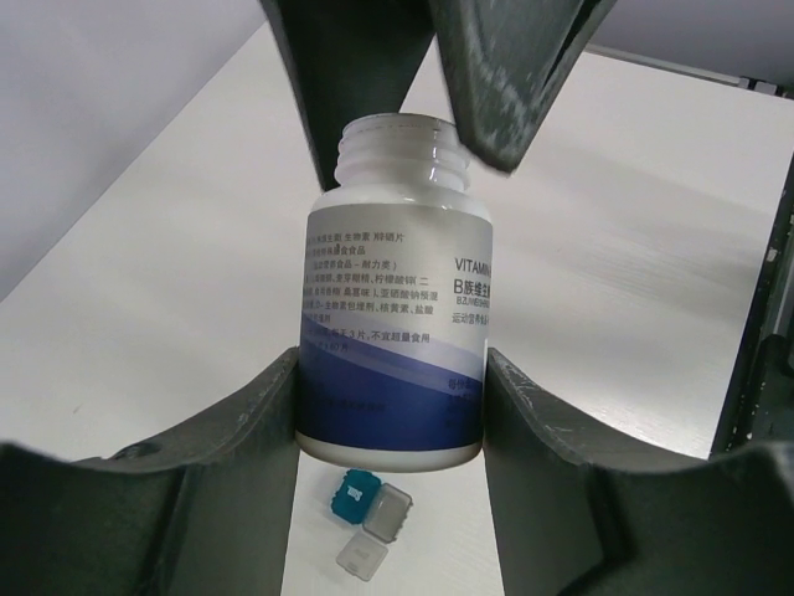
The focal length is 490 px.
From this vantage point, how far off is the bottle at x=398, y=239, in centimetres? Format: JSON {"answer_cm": 11.1}
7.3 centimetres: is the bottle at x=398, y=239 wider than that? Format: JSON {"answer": false}
